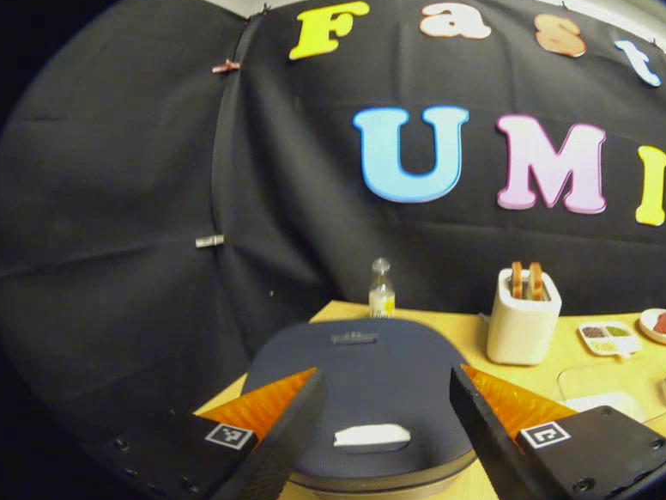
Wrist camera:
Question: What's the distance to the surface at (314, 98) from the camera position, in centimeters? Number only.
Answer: 74.2

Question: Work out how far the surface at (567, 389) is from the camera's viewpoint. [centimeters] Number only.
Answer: 28.7

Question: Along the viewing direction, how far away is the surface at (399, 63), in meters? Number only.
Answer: 0.619

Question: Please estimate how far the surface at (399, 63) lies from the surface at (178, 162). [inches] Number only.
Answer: 29.6

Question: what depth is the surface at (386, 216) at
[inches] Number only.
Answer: 28.8

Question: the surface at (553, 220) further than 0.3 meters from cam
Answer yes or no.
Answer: Yes

